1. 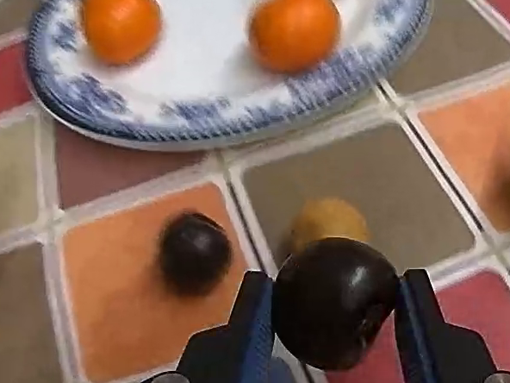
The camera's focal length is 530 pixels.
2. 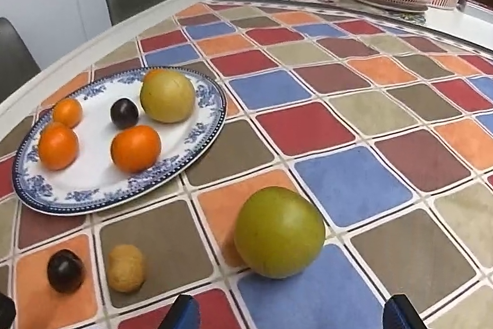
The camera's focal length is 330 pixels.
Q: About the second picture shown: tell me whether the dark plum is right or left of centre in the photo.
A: left
